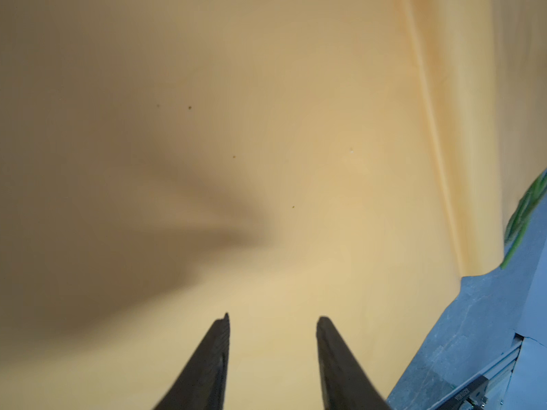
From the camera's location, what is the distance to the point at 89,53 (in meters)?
0.08

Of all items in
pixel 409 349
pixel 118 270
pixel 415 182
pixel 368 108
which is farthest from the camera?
pixel 409 349

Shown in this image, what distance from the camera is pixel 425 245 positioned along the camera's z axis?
218 millimetres

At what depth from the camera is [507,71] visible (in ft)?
0.75

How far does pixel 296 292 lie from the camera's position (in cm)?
14.8

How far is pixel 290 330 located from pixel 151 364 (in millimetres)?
82

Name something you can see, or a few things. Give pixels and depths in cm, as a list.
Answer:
- paper (255, 142): 11.3 cm

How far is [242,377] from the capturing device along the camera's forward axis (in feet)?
0.47

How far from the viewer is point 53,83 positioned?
0.243 ft

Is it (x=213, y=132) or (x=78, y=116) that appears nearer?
(x=78, y=116)

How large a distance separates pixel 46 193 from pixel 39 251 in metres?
0.02

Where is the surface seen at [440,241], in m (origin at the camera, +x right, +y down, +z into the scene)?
(0.164, 0.033, 0.232)

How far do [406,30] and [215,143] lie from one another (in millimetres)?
140

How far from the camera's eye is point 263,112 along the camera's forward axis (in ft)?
0.37

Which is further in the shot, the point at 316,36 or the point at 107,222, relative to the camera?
the point at 316,36

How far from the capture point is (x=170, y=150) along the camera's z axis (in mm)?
96

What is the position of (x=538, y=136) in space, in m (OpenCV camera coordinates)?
(0.355, -0.087, 0.317)

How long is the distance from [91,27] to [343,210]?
0.477ft
